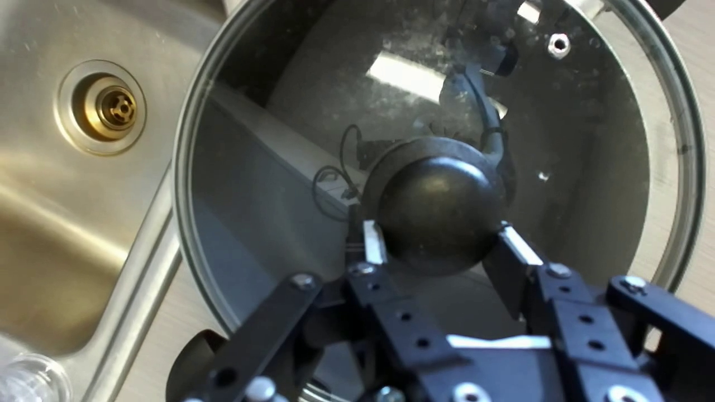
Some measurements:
I want to know how far the spot at pixel (172,50) is from the camera.
Answer:
18.7 inches
If I'm looking through this camera, how far away is the spot at pixel (111,384)?
Answer:
14.2 inches
From the camera's point of view, is the spot at pixel (218,162) or the spot at pixel (24,199) farther away?
Answer:
the spot at pixel (24,199)
Estimate, in the real 3D scene, the distance from the spot at pixel (455,196) to the spot at pixel (24,199).
Answer:
23.0 inches
Distance, the spot at pixel (111,384) to the spot at pixel (172,50)?
Answer:
14.0 inches
What is the depth separation between the spot at pixel (469,382) and the spot at pixel (549,220), the farther of the two?
Answer:
5.3 inches
